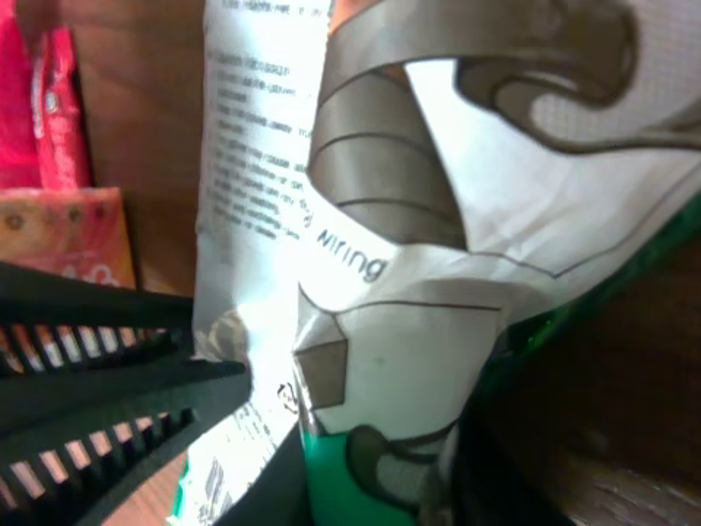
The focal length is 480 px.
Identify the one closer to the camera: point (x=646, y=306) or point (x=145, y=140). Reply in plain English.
Point (x=646, y=306) is nearer.
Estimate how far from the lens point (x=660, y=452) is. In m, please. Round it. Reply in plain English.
0.07 m, roughly.
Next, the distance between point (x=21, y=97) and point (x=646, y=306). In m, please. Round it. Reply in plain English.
Roughly 0.23 m.
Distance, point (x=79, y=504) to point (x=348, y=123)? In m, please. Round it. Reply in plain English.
Roughly 0.11 m in a straight line.
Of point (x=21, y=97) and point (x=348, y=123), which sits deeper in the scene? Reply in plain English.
Point (x=21, y=97).
